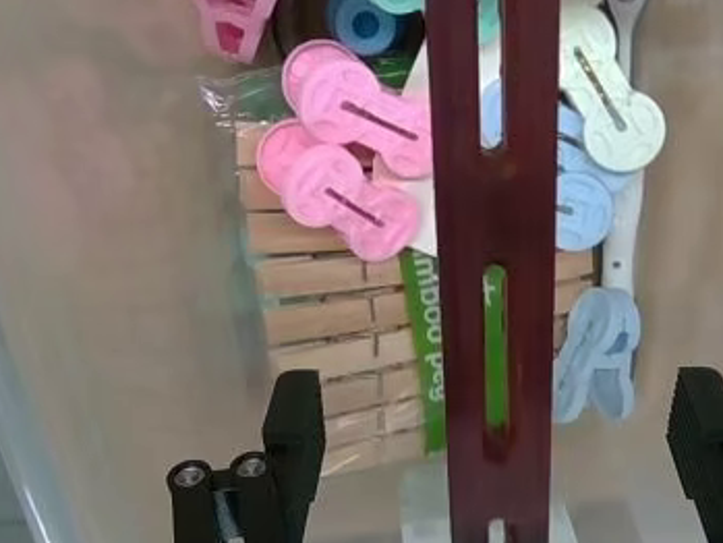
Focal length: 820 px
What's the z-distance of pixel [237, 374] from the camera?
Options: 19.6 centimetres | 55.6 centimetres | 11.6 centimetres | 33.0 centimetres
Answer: 33.0 centimetres
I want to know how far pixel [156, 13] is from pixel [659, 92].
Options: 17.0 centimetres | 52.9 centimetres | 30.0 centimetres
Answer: 17.0 centimetres
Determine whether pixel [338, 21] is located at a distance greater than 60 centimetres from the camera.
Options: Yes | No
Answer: No
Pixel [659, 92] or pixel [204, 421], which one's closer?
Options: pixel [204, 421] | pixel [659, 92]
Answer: pixel [659, 92]
